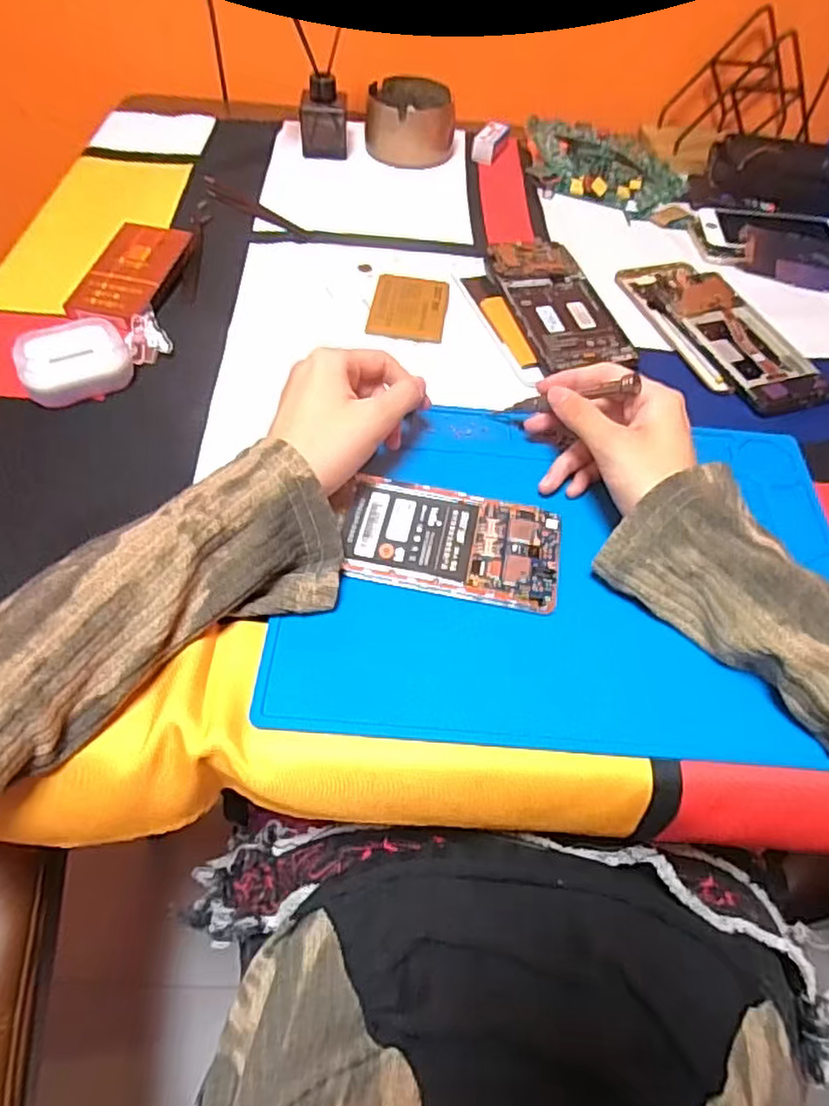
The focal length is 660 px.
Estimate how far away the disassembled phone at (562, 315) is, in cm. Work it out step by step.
Edge pixels: (489, 248), (635, 369)
Actual size parallel to the image plane ≈ 14.5 cm
Size in pixels = √((635 - 489)² + (369 - 248)²) = 190 px
Distance from the camera = focal length × actual size / size in pixels = 660 × 14.5 / 190 = 50.4 cm
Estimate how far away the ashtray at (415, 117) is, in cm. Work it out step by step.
Edge pixels: (411, 76), (411, 169)
Actual size parallel to the image plane ≈ 9.2 cm
Size in pixels = 169 - 76 = 93 px
Distance from the camera = focal length × actual size / size in pixels = 660 × 9.2 / 93 = 65.3 cm
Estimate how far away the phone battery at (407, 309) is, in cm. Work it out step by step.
Edge pixels: (371, 302), (446, 313)
Actual size parallel to the image plane ≈ 5.7 cm
Size in pixels = √((446 - 371)² + (313 - 302)²) = 76 px
Distance from the camera = focal length × actual size / size in pixels = 660 × 5.7 / 76 = 49.5 cm
